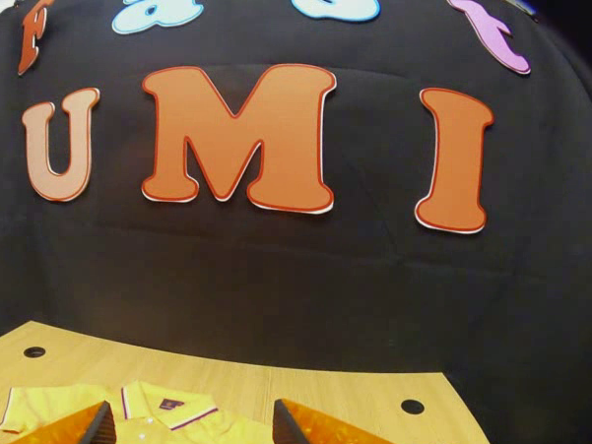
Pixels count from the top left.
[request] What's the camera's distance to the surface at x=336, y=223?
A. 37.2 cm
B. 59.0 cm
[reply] B
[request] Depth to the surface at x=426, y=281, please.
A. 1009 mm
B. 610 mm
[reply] B
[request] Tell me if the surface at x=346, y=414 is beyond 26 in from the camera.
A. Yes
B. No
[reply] B
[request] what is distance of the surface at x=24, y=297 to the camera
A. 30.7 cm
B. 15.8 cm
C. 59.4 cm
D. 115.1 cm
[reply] C
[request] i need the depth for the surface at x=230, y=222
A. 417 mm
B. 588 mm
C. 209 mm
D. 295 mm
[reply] B
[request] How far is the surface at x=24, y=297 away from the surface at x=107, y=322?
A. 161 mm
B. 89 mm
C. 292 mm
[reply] C
